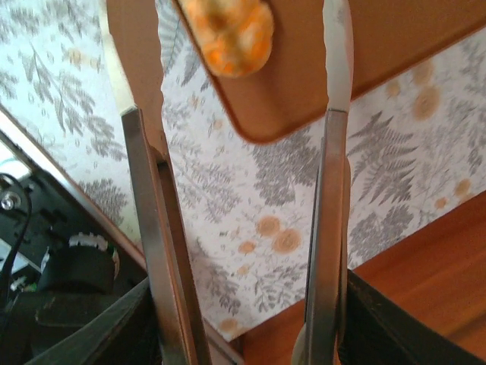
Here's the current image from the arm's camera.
Seen from the wrist camera, the bread sits off the gripper axis vertically, at 0.072 metres up.
Lining my fingers up with the bread takes a sideways move of 0.012 metres left.
The forward distance from the fingertips along the gripper's axis to the bread is 0.170 metres.
